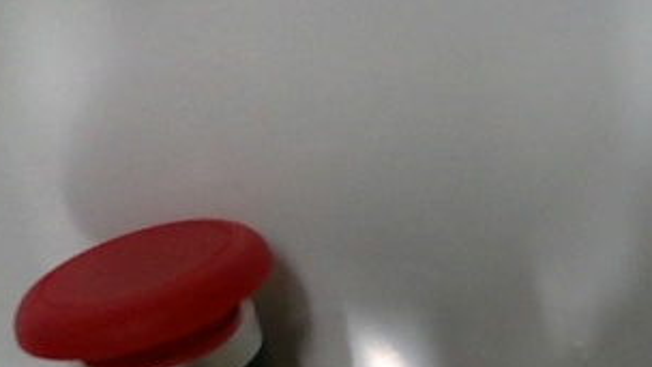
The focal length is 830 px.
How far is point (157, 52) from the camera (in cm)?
13.0
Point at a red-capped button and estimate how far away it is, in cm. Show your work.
Location: (149, 292)
Endpoints: (28, 291), (254, 291)
Span in pixels = 254 - 28 = 226 px
True span ≈ 3.3 cm
Distance from the camera = focal length * true span / span in pixels = 830 * 3.3 / 226 = 12.1 cm
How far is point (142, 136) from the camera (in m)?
0.135
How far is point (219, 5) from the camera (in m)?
0.128
